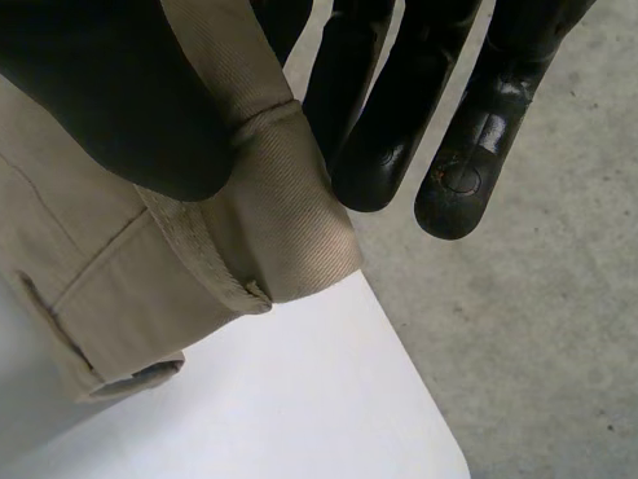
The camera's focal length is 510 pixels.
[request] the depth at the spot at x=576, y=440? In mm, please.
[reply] About 760 millimeters.
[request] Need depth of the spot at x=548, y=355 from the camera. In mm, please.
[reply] About 760 millimeters.
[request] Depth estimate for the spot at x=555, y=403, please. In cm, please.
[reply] About 76.8 centimeters.
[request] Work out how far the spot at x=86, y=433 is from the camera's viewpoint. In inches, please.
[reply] About 11.0 inches.
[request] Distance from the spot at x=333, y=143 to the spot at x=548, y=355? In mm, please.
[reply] About 725 millimeters.
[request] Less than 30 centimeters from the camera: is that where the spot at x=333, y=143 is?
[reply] Yes.
